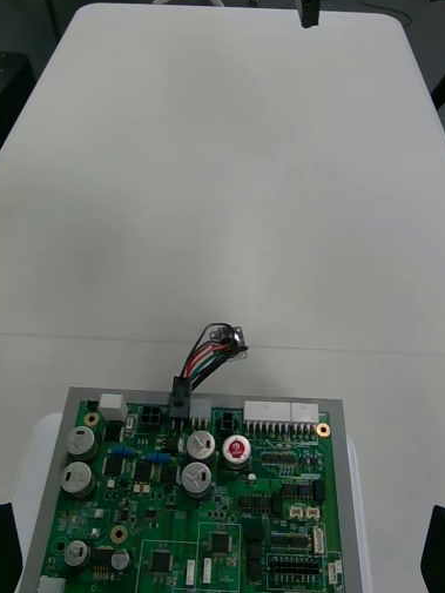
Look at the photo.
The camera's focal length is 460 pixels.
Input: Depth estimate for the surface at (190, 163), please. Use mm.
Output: Approximately 729 mm.
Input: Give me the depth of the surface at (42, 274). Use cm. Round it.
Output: Close to 59 cm.
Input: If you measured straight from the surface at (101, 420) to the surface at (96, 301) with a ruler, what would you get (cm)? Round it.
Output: Looks like 27 cm.
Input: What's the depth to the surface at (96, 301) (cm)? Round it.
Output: 57 cm or so.
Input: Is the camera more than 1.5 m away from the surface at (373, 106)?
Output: No.
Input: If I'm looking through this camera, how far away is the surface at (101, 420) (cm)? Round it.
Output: The depth is 32 cm.
